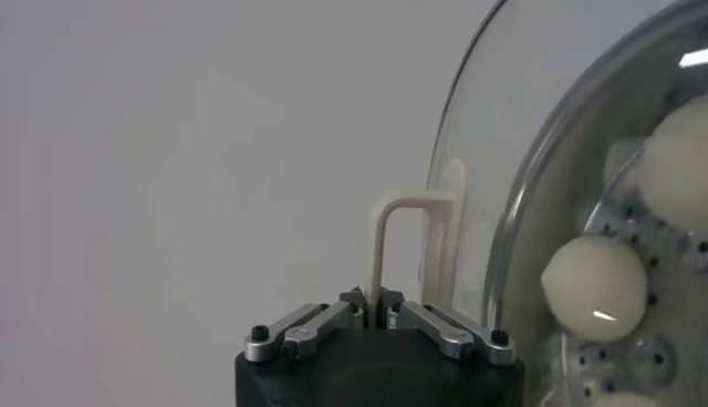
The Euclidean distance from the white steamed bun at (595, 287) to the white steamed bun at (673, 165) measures 0.09 meters.
